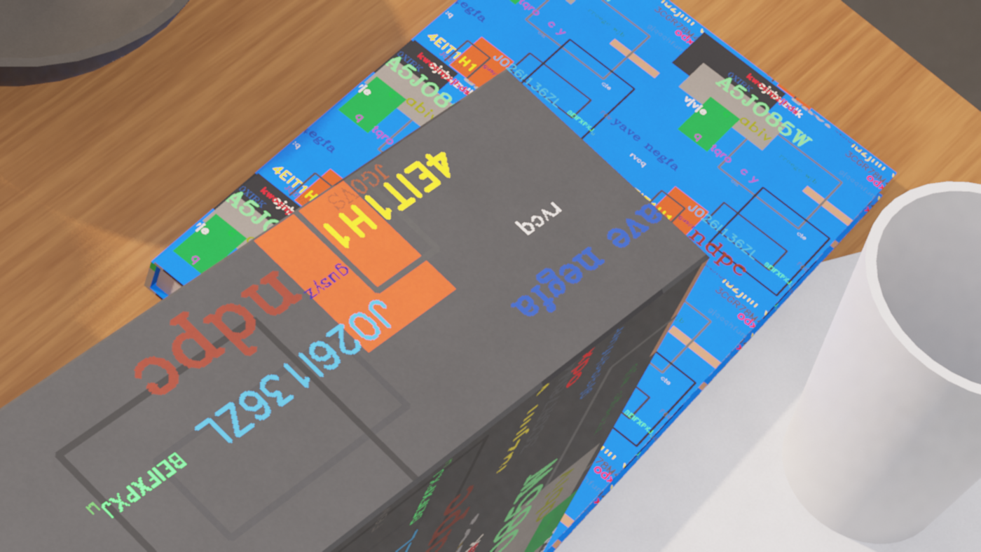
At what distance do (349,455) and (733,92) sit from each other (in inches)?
14.79

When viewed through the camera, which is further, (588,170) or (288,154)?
(288,154)

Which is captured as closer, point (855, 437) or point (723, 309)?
point (855, 437)

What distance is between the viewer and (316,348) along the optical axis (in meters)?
0.558

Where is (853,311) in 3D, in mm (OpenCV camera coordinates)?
(96, 9, 772)

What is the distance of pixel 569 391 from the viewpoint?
1.932ft

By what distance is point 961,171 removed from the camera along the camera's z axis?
3.024 ft

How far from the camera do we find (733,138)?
88.6 cm

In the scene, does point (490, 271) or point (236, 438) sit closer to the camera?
point (236, 438)

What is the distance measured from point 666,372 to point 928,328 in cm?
7.6

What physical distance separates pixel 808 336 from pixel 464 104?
0.939 feet

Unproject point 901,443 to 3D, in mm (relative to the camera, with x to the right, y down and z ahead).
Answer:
(110, 45, 779)

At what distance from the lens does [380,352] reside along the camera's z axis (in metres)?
0.561

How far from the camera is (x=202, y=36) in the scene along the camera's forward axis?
87.0cm

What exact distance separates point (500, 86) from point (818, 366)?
225 mm

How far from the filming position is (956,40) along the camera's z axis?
230.2 cm

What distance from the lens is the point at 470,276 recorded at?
1.895 feet
